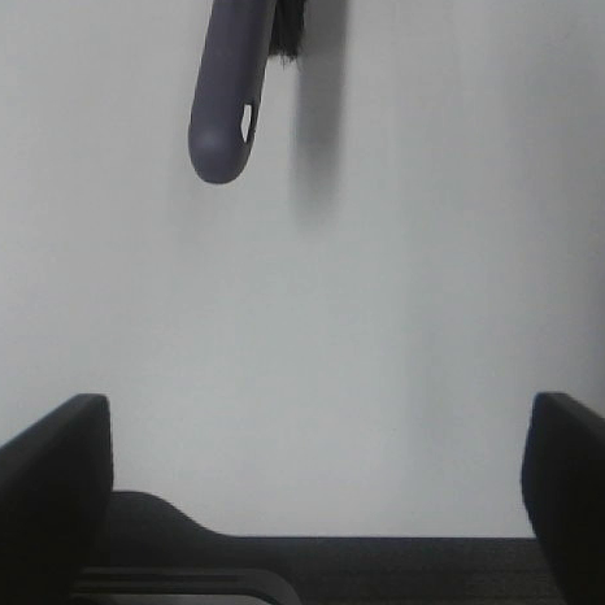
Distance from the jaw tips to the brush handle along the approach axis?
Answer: 20.9 cm
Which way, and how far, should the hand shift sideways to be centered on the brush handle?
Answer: left: 3.5 cm
